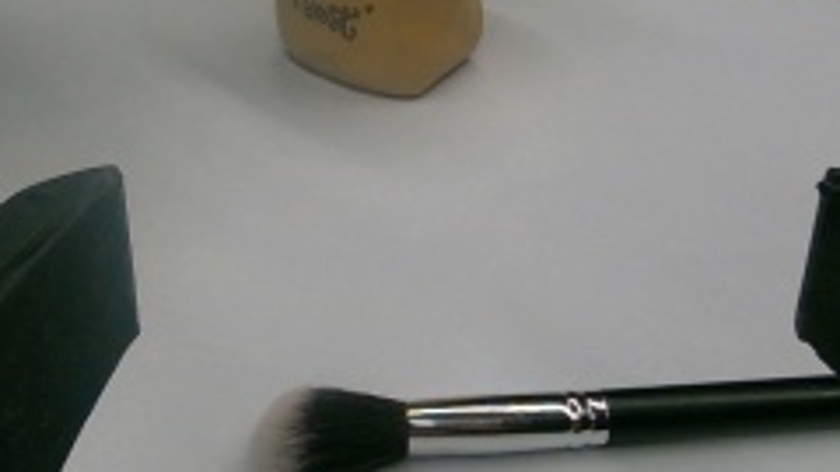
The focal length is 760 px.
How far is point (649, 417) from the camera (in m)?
0.171
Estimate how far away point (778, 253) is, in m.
0.231
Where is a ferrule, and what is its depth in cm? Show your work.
Position in the image: (561, 421)
Endpoints: (411, 429), (607, 419)
Span in the image = √((607 − 411)² + (429 − 419)²) = 196 px
True span ≈ 4.4 cm
Distance = focal length × true span ÷ span in the image = 760 × 4.4 ÷ 196 = 17.1 cm
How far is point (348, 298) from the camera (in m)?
0.216
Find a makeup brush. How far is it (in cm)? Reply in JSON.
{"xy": [334, 435], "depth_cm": 16.3}
